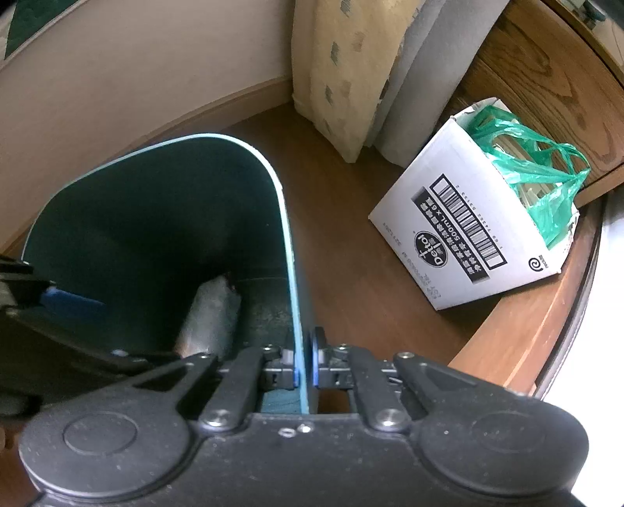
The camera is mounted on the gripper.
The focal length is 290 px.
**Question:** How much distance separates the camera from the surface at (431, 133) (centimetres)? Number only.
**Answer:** 43.8

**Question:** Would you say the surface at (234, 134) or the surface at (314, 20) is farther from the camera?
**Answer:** surface at (234, 134)

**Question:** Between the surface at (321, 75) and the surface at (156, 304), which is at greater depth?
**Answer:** surface at (321, 75)

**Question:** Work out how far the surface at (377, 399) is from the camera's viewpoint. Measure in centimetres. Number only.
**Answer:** 6.2

